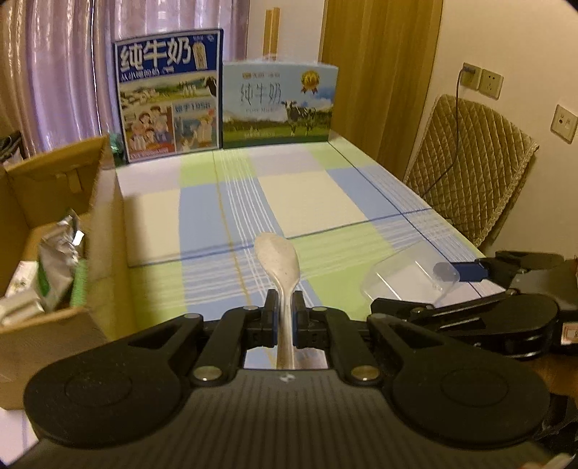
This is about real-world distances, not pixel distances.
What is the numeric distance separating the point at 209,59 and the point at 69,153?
0.319 meters

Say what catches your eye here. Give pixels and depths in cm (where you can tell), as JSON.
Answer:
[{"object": "bench", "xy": [310, 194], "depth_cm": 46.4}, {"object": "open cardboard box", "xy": [54, 231]}, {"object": "pale spoon", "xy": [277, 263], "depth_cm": 17.2}, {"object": "clear plastic box", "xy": [404, 277]}]

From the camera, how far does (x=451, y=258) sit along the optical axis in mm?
365

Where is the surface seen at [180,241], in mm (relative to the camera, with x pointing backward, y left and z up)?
(-349, 146, -15)

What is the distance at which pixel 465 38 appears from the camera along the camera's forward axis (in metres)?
0.602

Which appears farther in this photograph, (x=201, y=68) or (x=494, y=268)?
(x=201, y=68)

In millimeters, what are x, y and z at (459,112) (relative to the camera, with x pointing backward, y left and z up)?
(-705, -575, 393)

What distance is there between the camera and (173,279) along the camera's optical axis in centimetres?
29.8

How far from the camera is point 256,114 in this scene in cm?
55.7

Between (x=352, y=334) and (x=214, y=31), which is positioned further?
(x=214, y=31)

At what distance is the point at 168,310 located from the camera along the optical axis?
0.264 metres

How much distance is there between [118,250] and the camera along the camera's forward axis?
26.2 centimetres

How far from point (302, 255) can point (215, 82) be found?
398mm

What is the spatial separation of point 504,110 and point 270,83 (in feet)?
2.414

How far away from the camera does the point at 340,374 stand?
0.060 m

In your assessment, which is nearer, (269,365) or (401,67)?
(269,365)

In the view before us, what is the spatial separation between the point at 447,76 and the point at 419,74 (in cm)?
10.8

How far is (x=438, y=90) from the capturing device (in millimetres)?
805
